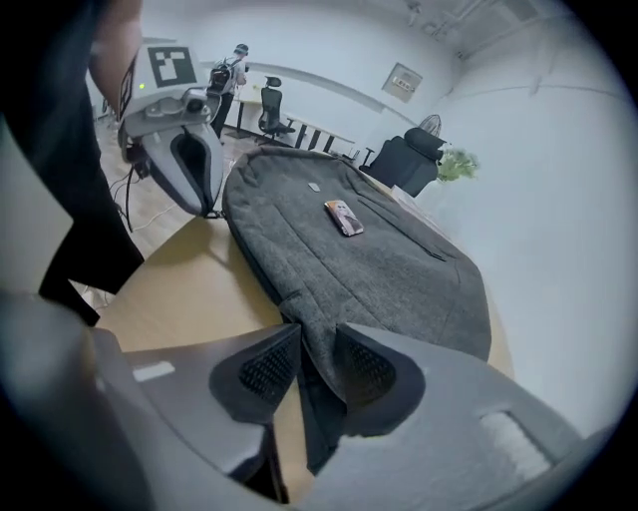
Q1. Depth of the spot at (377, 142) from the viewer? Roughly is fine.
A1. ~211 cm

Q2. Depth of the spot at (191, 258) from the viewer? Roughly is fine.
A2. ~14 cm

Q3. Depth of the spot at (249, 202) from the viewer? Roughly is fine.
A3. ~18 cm

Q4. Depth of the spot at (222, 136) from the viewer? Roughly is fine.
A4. ~208 cm

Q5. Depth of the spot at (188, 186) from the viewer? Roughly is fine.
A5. ~12 cm

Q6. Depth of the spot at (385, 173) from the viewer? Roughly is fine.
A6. ~95 cm

